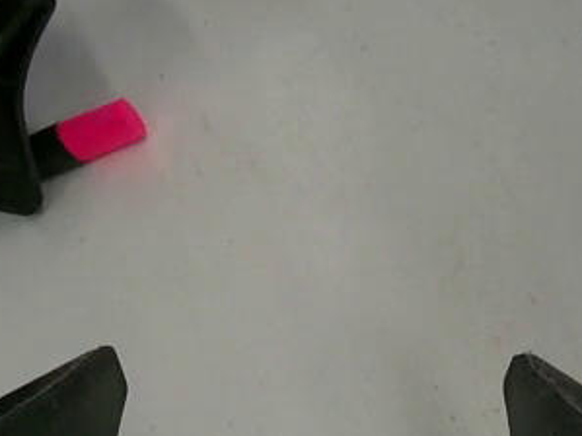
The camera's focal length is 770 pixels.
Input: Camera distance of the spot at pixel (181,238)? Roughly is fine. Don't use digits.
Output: thirty-five centimetres
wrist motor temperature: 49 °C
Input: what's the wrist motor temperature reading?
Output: 49 °C
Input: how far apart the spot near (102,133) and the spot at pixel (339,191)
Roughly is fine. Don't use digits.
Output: eleven centimetres
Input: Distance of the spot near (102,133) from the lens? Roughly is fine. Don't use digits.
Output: thirty-six centimetres
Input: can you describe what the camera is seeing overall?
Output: the view is mostly a pale grey surface with some small specks and faint stains. at the upper left there's a bright pink and black object, partly hidden by a dark curved shape. two dark gripper fingers poke in from the bottom corners.
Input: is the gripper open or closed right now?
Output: open
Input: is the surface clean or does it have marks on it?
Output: a bit dirty, with small specks
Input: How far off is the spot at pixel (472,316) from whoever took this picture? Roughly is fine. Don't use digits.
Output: thirty centimetres
